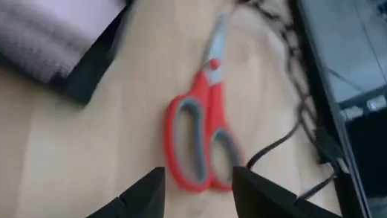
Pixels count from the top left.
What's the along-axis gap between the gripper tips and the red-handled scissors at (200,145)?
6.5 cm

